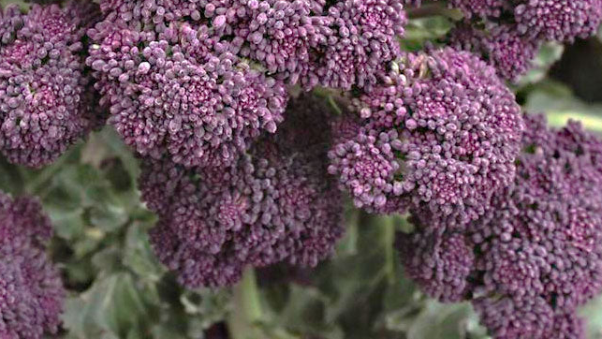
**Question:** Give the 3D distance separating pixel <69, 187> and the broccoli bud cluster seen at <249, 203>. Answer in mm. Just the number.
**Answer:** 73

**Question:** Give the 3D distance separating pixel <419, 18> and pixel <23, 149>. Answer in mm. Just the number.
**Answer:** 99

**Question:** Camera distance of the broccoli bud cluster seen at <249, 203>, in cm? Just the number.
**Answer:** 29.8

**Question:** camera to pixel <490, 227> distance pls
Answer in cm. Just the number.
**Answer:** 30.2

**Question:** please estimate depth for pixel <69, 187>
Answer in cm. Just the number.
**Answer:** 35.4

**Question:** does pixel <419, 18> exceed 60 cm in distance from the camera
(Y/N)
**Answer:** N

